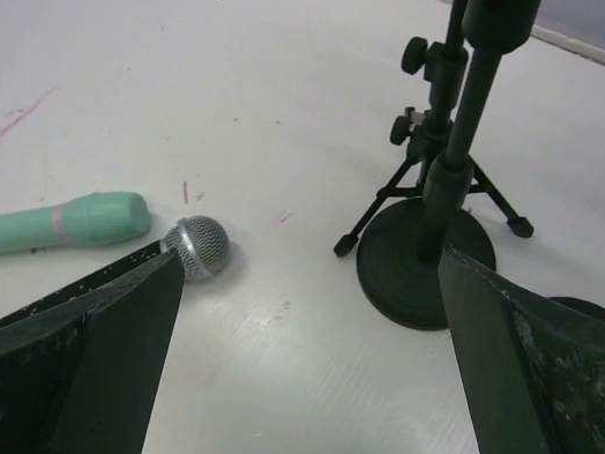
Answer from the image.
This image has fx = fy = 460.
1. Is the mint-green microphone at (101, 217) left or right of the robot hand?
left
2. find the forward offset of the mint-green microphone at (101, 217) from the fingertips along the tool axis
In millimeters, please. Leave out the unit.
149
